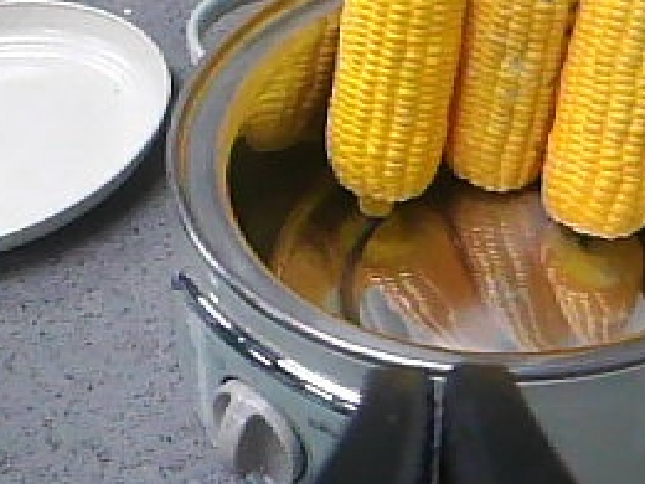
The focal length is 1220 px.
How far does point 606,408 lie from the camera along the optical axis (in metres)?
0.35

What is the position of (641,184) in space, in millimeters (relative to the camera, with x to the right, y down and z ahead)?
(122, -21, 460)

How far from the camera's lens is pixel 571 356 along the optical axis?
35.1cm

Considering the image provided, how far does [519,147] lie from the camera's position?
1.624 feet

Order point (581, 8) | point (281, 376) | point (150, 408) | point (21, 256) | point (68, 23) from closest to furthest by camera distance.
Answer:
1. point (281, 376)
2. point (581, 8)
3. point (150, 408)
4. point (21, 256)
5. point (68, 23)

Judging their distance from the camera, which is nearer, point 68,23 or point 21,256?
point 21,256

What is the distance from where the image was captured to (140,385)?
0.53 m

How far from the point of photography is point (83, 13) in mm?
696

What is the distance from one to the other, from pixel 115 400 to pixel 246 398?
152 mm

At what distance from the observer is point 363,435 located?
0.10m

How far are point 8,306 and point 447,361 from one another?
28.5 cm

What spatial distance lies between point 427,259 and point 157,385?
0.13 meters

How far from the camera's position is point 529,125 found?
1.602ft

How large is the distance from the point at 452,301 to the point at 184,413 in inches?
4.77

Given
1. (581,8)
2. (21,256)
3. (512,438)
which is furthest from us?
(21,256)

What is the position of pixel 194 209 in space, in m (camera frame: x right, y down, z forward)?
(-0.042, -0.011, 0.414)

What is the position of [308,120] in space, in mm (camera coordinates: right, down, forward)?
(-6, -50, 505)

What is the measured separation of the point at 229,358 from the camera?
39.6cm

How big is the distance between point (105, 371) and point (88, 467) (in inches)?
1.90

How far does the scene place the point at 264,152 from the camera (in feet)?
1.58

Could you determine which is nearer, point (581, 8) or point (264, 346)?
point (264, 346)

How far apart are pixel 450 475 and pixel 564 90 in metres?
0.39
